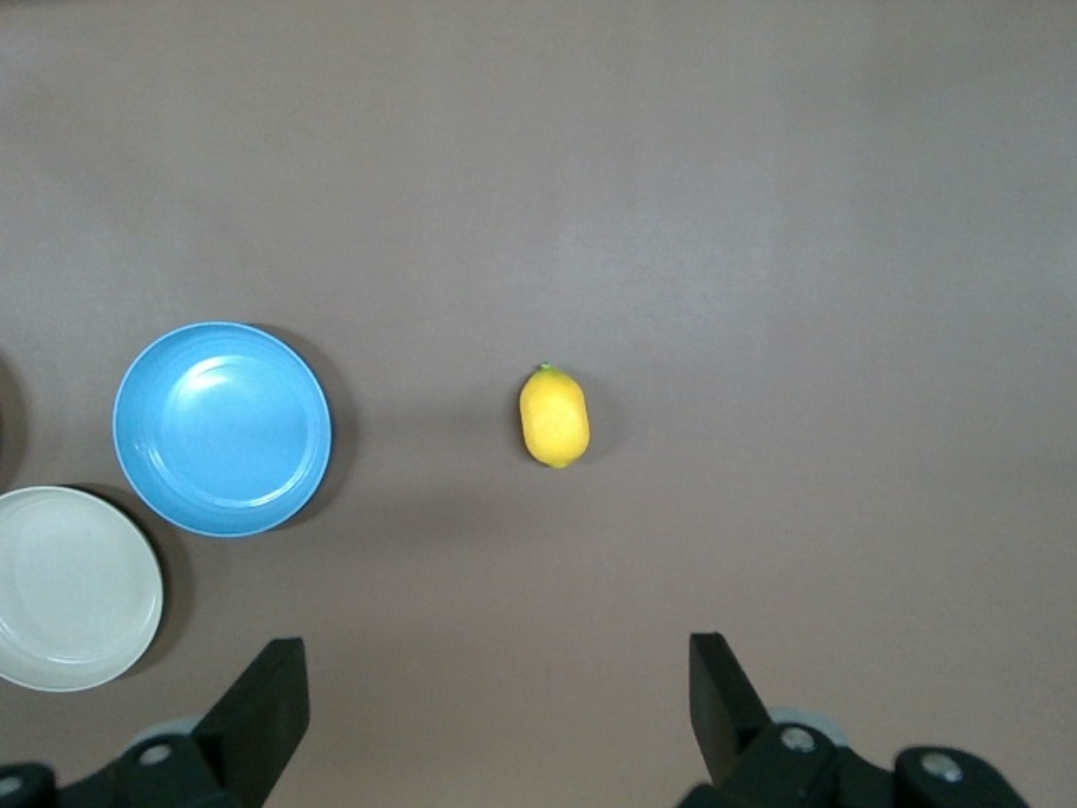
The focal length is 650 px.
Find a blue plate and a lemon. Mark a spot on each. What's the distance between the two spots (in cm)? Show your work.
Blue plate: at (222, 430), depth ≈ 60.6 cm
Lemon: at (551, 396), depth ≈ 55.8 cm
Gap across the image ≈ 30.8 cm
Depth gap = 60.6 - 55.8 = 4.8 cm
Total distance = √(gap across the image² + depth gap²) = √(30.8² + 4.8²) = 31.2 cm
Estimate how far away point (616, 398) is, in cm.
61.3
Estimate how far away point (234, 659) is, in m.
0.638
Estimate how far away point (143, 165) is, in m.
0.587
